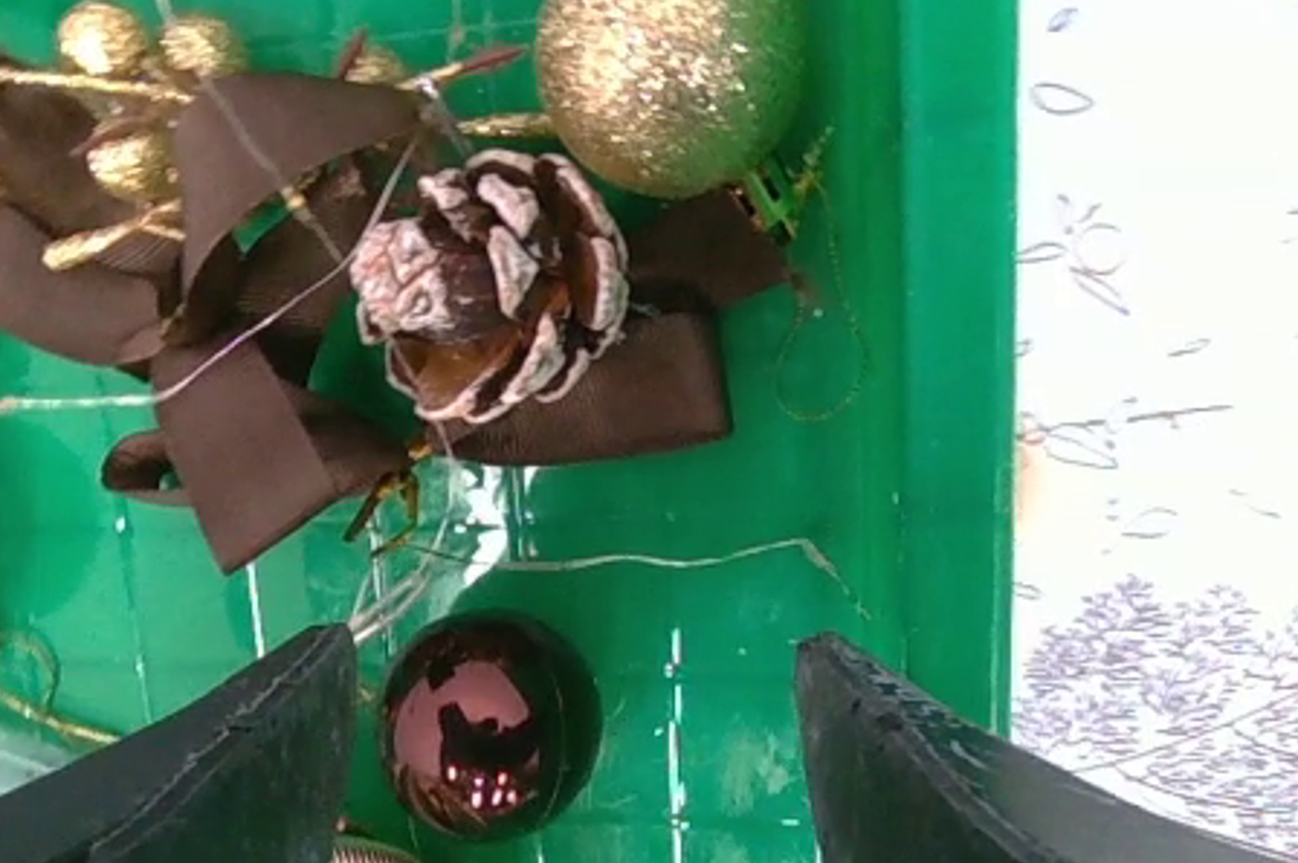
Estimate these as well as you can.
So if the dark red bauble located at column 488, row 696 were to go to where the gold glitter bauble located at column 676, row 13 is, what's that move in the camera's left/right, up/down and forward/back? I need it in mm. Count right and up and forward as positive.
[+27, +92, -38]
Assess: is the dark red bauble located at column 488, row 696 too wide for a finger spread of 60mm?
nope
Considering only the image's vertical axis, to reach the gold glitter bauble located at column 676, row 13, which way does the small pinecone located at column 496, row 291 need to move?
up
